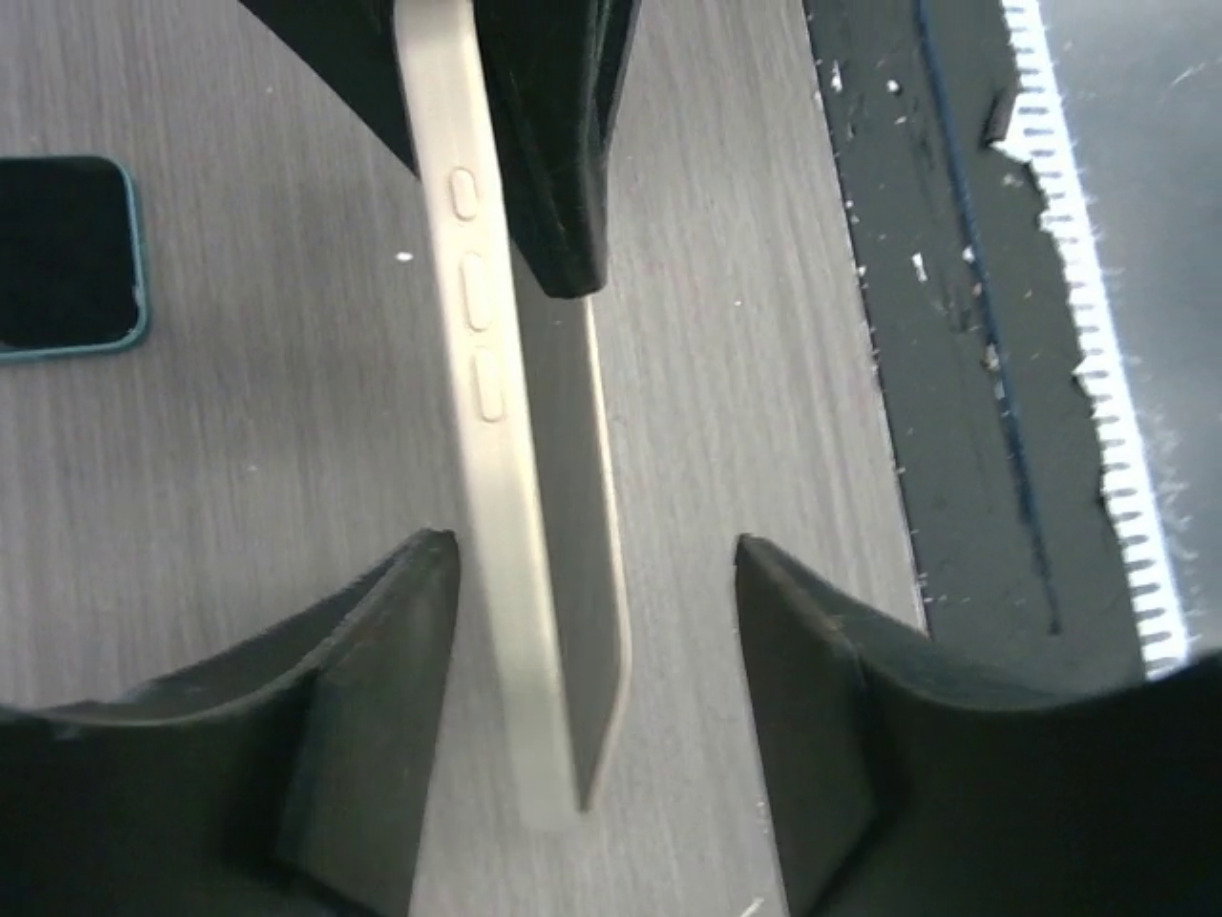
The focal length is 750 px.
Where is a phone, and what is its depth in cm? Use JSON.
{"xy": [69, 228], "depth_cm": 25.5}
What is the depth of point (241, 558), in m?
0.257
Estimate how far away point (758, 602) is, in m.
0.125
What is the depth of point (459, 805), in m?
0.261
